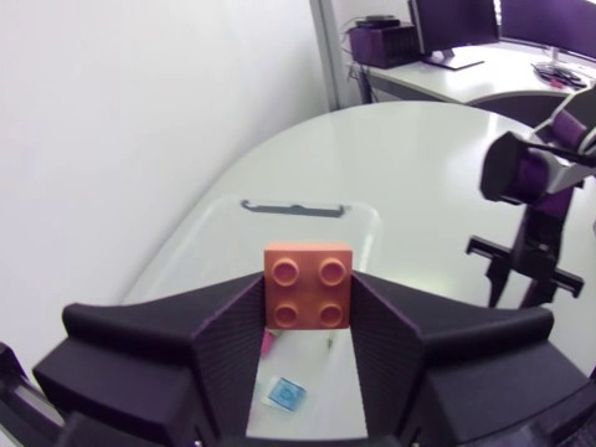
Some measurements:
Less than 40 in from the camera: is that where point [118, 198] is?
yes
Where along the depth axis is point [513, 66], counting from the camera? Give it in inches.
37.7 in
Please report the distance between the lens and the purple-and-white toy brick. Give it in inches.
purple-and-white toy brick not visible
